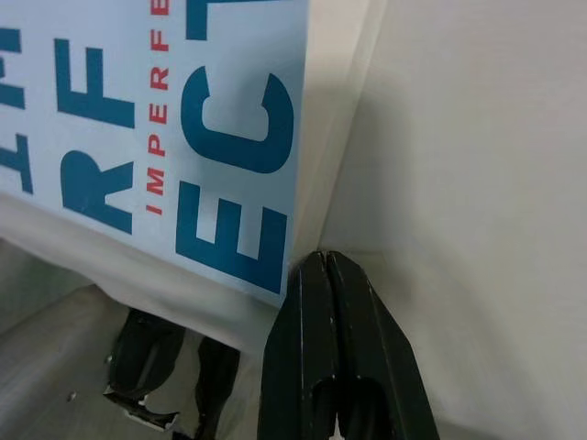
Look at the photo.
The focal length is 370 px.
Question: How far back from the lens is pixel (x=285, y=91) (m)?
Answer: approximately 0.08 m

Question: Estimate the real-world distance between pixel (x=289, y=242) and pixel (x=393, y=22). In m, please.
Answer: approximately 0.06 m

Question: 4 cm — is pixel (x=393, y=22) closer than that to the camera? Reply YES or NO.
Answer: NO

